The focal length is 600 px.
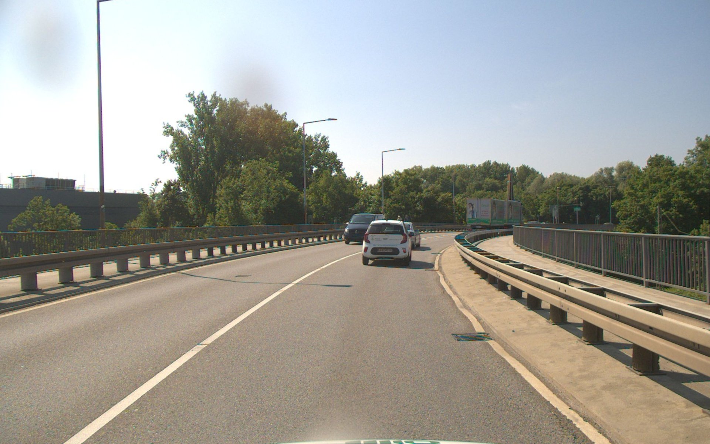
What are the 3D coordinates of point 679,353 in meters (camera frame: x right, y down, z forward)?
(2.37, 0.96, 4.43)

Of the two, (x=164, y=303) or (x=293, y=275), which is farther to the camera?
(x=293, y=275)

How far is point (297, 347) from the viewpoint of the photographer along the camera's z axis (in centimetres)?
720

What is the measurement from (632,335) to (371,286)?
8.70 meters

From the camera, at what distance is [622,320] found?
545cm

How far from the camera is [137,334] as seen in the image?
7759 millimetres

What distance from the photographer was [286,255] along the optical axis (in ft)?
80.2

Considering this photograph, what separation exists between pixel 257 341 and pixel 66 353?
2.13 m

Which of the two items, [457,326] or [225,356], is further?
[457,326]

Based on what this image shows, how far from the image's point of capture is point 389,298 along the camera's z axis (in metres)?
11.5

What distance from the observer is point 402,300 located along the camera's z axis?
11.2 metres

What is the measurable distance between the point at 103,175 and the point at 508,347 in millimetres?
17111

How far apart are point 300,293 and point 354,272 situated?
5.11 m

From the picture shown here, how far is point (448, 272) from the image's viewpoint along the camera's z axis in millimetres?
16720

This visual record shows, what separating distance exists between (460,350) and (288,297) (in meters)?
5.03

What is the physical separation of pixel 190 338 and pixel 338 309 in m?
3.07

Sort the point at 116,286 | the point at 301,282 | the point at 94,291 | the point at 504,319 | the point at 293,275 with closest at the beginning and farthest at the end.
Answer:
1. the point at 504,319
2. the point at 94,291
3. the point at 116,286
4. the point at 301,282
5. the point at 293,275

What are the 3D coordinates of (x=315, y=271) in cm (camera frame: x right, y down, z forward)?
(-132, 145, 1728)

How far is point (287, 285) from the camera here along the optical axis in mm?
13589

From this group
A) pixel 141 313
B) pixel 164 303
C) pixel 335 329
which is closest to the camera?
pixel 335 329

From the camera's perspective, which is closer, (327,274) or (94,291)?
(94,291)

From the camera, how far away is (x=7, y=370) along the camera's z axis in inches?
229

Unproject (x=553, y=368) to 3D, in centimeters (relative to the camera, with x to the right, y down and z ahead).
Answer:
(190, 141, 589)
